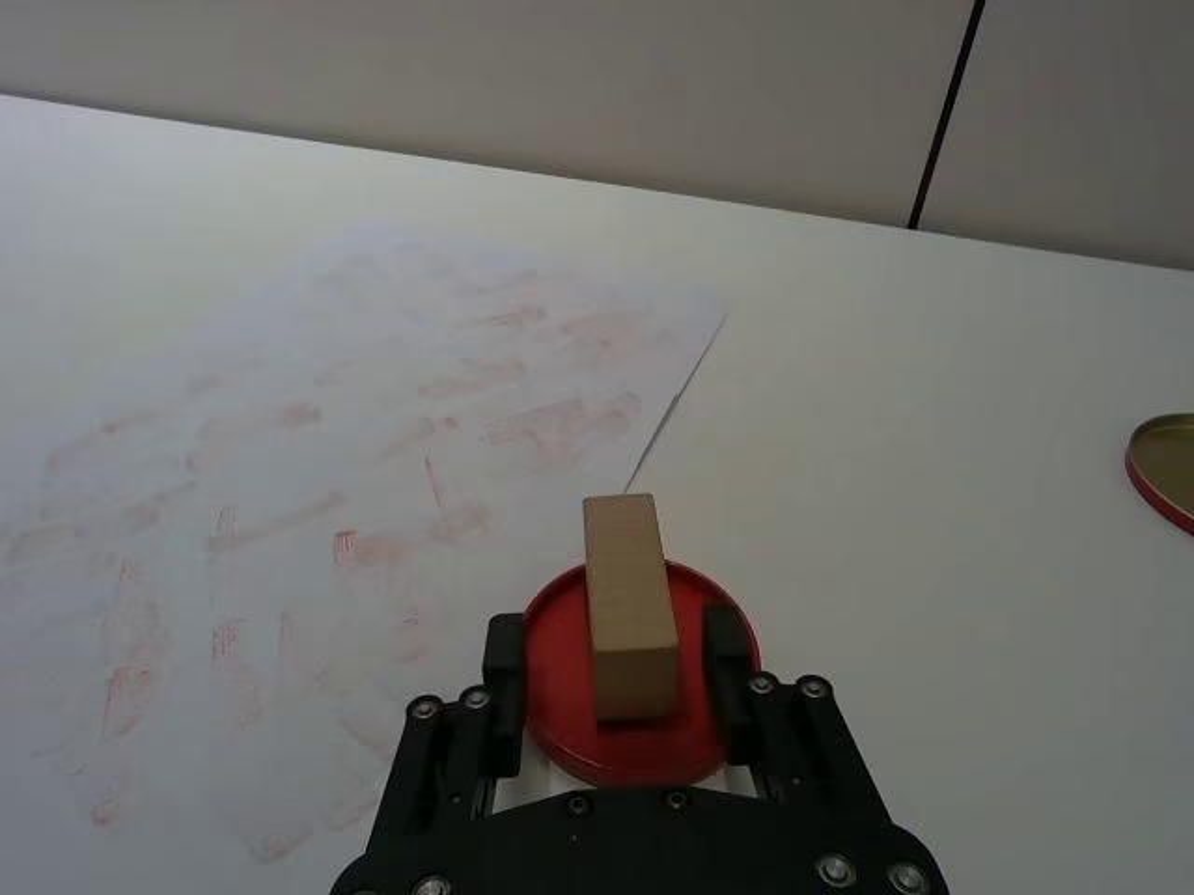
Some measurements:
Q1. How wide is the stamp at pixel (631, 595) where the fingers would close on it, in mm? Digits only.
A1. 19

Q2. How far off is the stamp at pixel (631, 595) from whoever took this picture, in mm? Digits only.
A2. 169

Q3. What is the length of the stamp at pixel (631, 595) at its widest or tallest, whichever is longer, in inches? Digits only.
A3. 2.1

